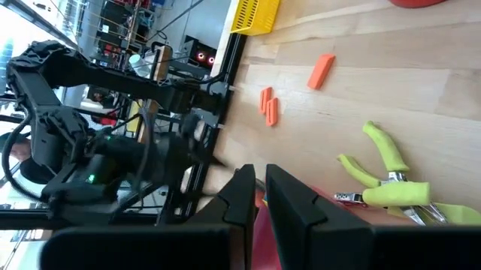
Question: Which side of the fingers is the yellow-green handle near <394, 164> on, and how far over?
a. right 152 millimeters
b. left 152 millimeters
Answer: a

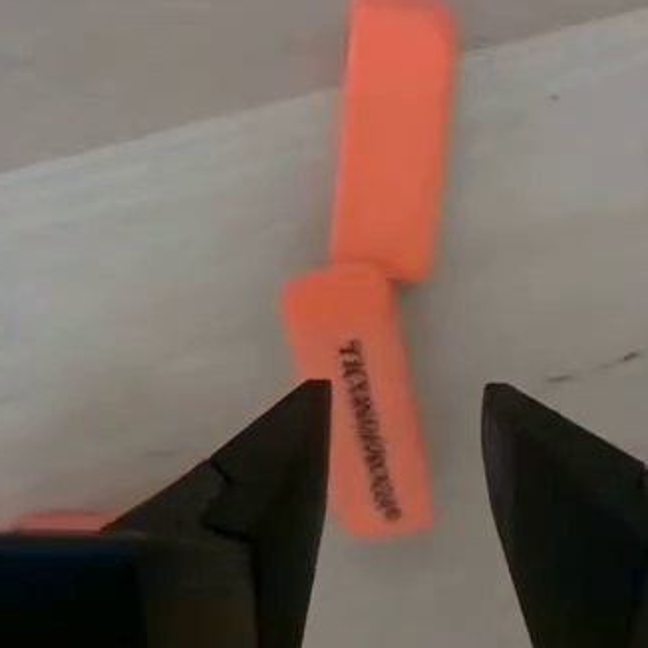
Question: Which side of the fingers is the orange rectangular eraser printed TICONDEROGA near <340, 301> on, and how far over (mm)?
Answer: Left 11 millimeters.

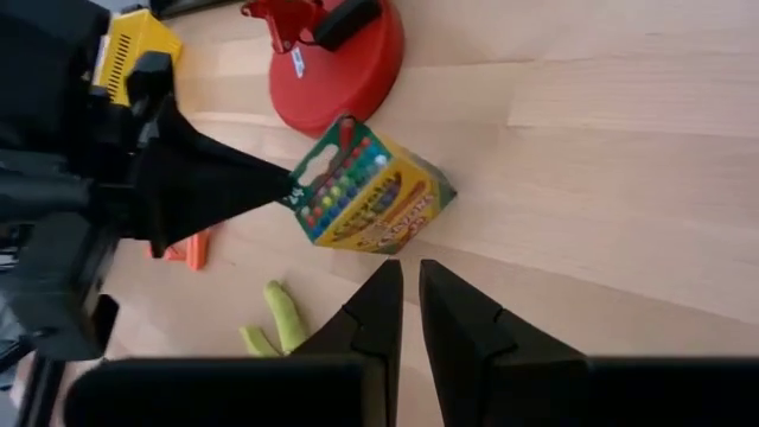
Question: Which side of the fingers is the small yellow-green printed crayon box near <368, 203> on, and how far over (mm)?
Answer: Left 17 millimeters.

